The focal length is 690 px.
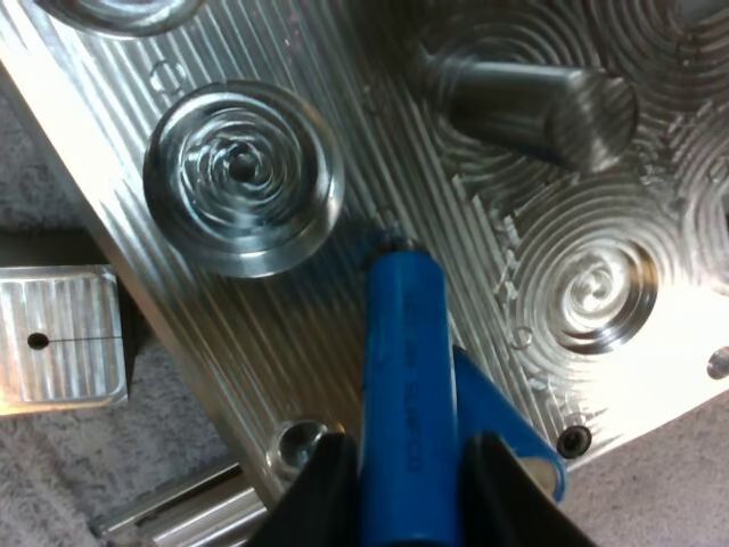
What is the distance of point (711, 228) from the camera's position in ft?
0.58

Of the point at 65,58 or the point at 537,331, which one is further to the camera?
the point at 537,331

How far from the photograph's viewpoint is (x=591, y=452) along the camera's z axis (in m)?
0.19

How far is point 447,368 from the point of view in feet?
0.37

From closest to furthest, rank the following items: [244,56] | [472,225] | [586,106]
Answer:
1. [586,106]
2. [244,56]
3. [472,225]

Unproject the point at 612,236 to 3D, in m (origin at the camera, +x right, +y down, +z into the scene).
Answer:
(0.059, -0.012, 0.171)

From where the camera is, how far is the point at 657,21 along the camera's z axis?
0.15 m

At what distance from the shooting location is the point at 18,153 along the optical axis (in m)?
0.18

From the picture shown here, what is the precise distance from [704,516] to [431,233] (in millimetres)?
219

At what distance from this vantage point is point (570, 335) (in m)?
0.18

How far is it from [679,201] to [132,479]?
0.594 feet

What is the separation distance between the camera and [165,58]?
133 millimetres

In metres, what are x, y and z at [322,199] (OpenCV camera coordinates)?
(-0.011, -0.019, 0.151)

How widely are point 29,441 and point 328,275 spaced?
11.9 cm

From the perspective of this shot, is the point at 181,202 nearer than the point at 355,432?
Yes

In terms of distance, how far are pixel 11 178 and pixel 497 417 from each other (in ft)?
0.46

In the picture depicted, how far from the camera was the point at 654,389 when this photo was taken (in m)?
0.19

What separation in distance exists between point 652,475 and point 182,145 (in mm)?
231

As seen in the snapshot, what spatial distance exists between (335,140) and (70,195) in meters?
0.05

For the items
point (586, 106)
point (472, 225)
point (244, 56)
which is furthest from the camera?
point (472, 225)

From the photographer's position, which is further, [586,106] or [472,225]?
[472,225]

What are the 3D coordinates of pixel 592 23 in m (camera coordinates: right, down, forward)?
(0.047, -0.056, 0.151)

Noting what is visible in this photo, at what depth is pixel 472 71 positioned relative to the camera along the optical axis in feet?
0.47
